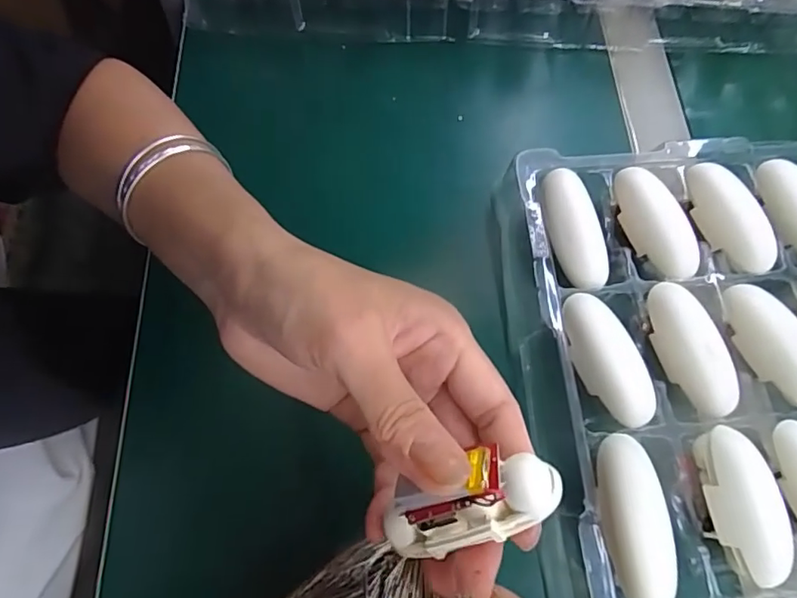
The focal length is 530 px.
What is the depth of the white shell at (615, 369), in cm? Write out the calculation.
Edges: (570, 296), (644, 426)
True span ≈ 7.5 cm
Span in pixels = sqrt((644 - 570)^2 + (426 - 296)^2) = 150 px
Depth = focal length * true span / span in pixels = 530 * 7.5 / 150 = 26.5 cm
